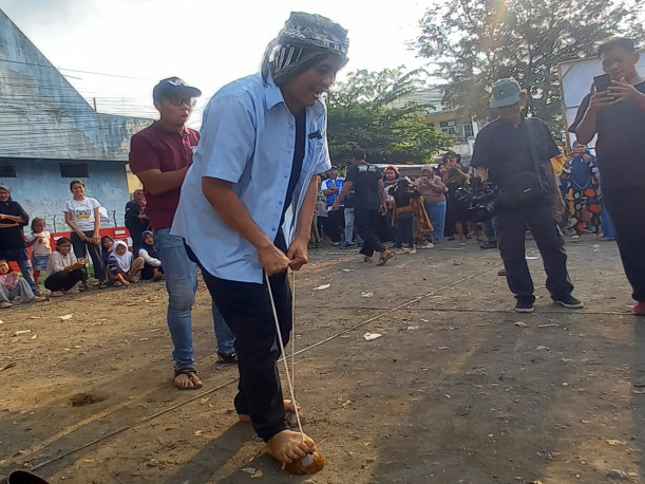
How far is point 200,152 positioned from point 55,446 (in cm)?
157

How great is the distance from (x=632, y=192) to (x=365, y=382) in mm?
2335

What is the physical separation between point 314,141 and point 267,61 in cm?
38

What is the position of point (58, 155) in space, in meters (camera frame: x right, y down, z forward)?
(-8.96, -2.93, 20.34)

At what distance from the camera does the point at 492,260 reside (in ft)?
25.8

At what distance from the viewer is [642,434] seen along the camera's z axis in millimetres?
2345

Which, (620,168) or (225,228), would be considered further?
(620,168)

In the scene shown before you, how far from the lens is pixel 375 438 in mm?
2552

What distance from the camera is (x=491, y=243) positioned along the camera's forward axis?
977cm

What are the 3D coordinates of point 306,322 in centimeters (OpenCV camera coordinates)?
(-13, 69, 513)

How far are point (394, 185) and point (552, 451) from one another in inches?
386

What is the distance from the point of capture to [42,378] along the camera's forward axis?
161 inches

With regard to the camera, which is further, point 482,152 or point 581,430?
point 482,152

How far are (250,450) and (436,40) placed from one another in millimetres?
29093

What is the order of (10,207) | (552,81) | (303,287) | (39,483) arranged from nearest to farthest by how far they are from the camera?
1. (39,483)
2. (303,287)
3. (10,207)
4. (552,81)

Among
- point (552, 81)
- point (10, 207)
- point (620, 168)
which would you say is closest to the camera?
point (620, 168)

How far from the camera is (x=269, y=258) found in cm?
227

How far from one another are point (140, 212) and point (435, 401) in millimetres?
7593

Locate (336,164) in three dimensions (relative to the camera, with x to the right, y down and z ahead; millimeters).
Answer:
(650, -3619, 27477)

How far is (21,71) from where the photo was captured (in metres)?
20.3

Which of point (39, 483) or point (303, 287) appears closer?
point (39, 483)

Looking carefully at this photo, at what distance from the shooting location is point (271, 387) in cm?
241

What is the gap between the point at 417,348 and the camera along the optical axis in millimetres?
3921
